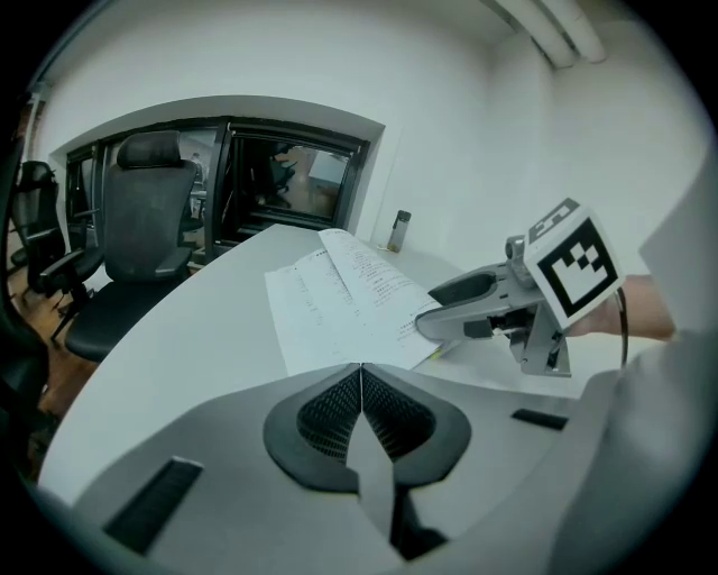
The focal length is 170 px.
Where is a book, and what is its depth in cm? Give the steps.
Pixel: (330, 300)
Opposite edges: (269, 304), (429, 296)
Span in the image = √((429 - 269)² + (304 - 296)²) = 160 px
Physical span ≈ 21.2 cm
Distance from the camera = focal length × physical span / span in the image = 170 × 21.2 / 160 = 22.5 cm
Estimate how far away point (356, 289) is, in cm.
22.8
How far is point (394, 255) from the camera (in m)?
0.719
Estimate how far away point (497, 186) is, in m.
0.681
